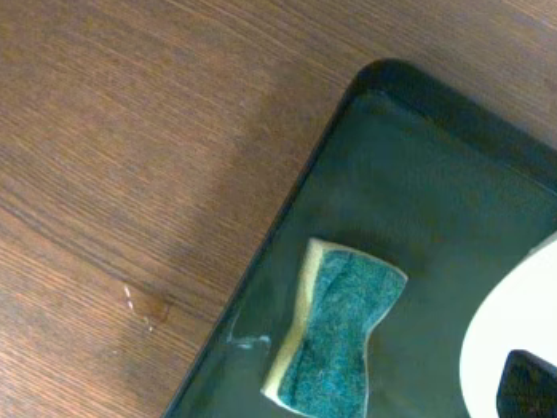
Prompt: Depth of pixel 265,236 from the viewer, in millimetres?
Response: approx. 290 mm

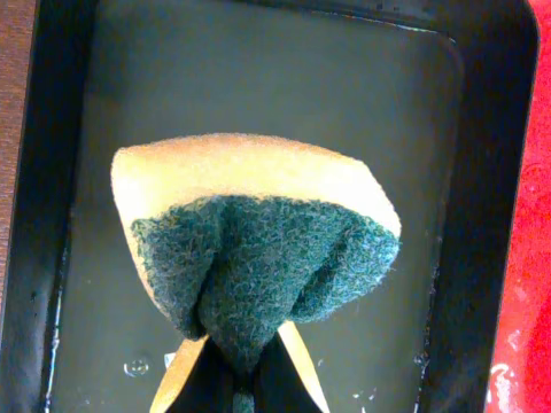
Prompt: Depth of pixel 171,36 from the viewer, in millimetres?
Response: approx. 167 mm

